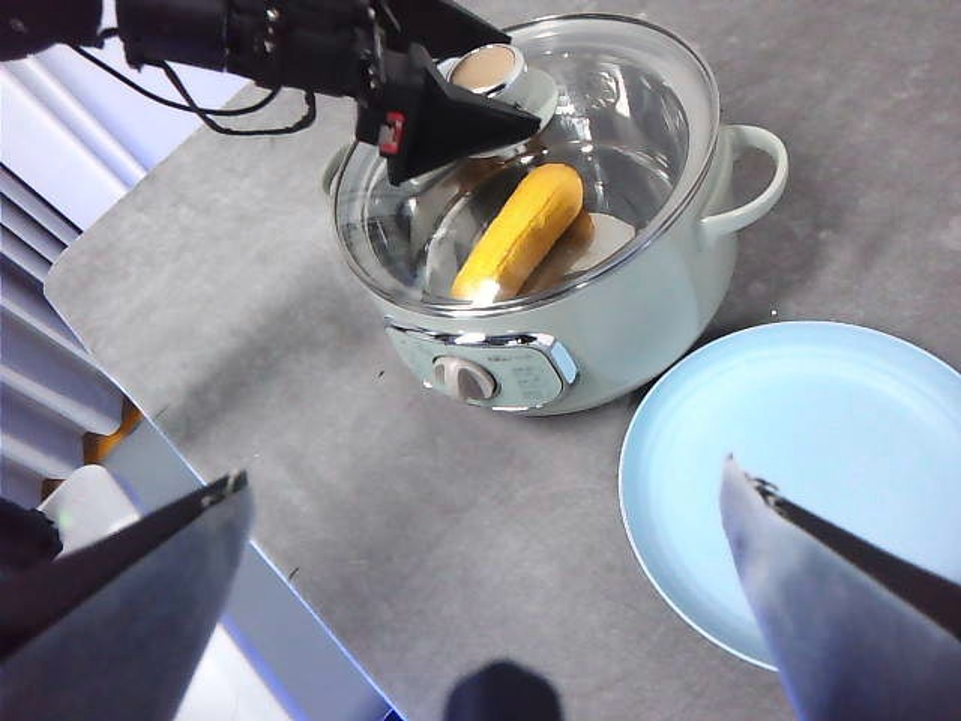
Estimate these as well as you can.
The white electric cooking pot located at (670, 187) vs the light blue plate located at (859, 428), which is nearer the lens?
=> the light blue plate
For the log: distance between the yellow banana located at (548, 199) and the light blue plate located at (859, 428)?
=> ~234 millimetres
